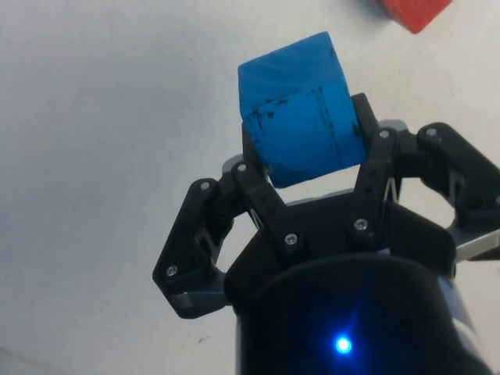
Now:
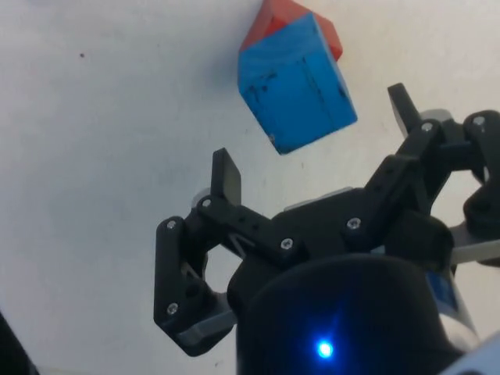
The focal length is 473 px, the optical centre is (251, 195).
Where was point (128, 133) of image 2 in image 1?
[219, 43]
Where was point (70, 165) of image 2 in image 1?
[145, 66]
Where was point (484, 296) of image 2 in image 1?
[479, 297]
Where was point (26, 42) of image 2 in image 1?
out of view
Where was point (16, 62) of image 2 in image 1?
out of view
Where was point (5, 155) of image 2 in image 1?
[79, 38]
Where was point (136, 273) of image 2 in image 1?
[161, 211]
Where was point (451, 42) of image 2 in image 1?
out of view
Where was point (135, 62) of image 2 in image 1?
out of view
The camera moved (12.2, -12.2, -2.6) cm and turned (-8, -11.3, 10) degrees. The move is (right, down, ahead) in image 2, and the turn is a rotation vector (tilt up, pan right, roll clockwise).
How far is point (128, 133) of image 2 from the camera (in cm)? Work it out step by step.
In image 1: (219, 43)
Lens distortion: small
Corrected for the turn = (219, 43) rotated by (8, 11.3, -10) degrees = (280, -34)
Disparity in y = -34 - 133 = -167 px
Pixels from centre = -34 - 195 = -229 px
Depth = (focal length * move down - pixels from centre * move ahead) / disparity = (473 * (-12.2) - (-229) * (-2.6)) / (-167) = (-5770.6 - 595.4) / (-167) = -6366 / (-167) = 38.1 cm
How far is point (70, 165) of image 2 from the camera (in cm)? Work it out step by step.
In image 1: (145, 66)
Lens distortion: small
Corrected for the turn = (145, 66) rotated by (8, 11.3, -10) degrees = (210, 10)
Disparity in y = 10 - 165 = -155 px
Pixels from centre = 10 - 195 = -185 px
Depth = (focal length * move down - pixels from centre * move ahead) / disparity = (473 * (-12.2) - (-185) * (-2.6)) / (-155) = (-5770.6 - 481) / (-155) = -6251.6 / (-155) = 40.3 cm
